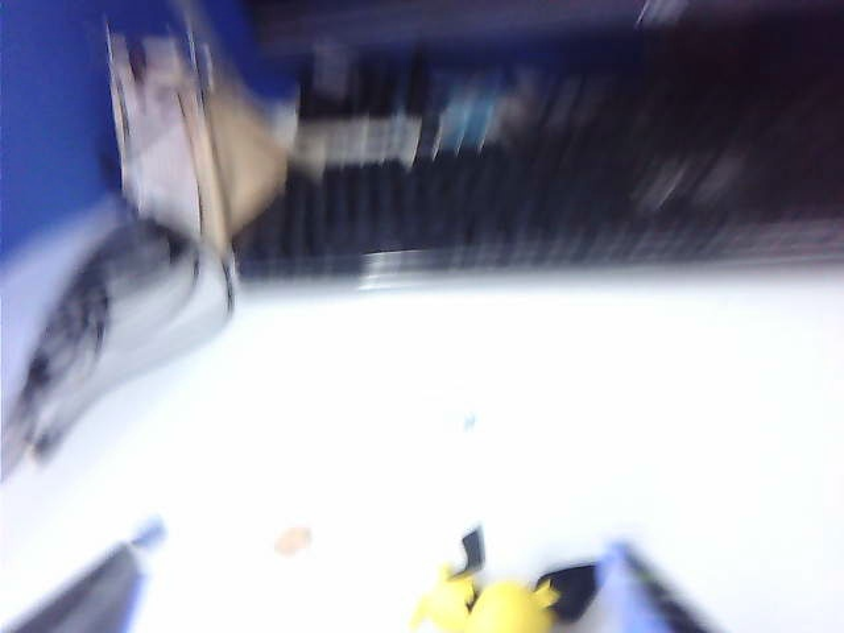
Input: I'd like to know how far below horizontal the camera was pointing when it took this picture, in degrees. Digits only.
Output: 41
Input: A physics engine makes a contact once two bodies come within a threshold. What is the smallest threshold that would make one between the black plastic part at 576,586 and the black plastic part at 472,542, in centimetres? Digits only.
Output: 2.5
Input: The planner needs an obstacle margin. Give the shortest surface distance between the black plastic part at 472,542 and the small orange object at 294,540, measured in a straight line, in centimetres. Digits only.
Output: 7.6
